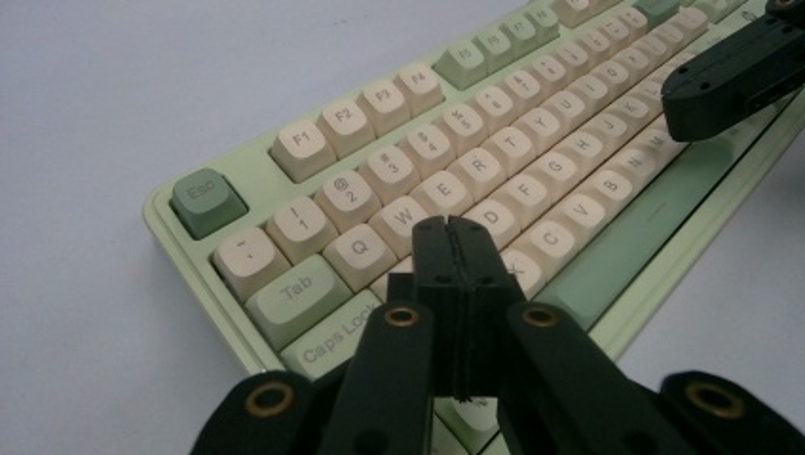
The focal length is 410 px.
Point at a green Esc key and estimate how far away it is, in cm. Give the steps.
Location: (207, 203)
Endpoints: (191, 175), (220, 226)
Apparent size = √((220 - 191)² + (226 - 175)²) = 59 px
True size ≈ 1.9 cm
Depth = focal length · true size / apparent size = 410 · 1.9 / 59 = 13.2 cm
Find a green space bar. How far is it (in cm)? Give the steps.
Location: (591, 281)
Endpoints: (631, 204), (666, 239)
Apparent size = √((666 - 631)² + (239 - 204)²) = 49 px
True size ≈ 1.7 cm
Depth = focal length · true size / apparent size = 410 · 1.7 / 49 = 14.2 cm
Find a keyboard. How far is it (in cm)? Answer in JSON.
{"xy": [507, 135], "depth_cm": 16.4}
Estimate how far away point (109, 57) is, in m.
0.23
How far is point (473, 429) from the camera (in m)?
0.10
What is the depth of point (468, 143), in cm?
16.1
